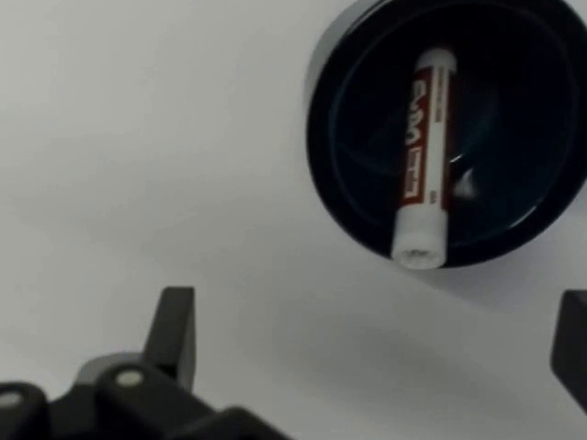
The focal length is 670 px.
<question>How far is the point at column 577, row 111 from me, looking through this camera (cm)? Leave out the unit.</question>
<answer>25.6</answer>
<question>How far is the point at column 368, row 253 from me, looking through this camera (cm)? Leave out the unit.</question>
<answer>34.8</answer>
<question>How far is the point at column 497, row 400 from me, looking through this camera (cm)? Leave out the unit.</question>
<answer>38.2</answer>
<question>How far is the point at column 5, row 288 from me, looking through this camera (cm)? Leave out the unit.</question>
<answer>34.7</answer>
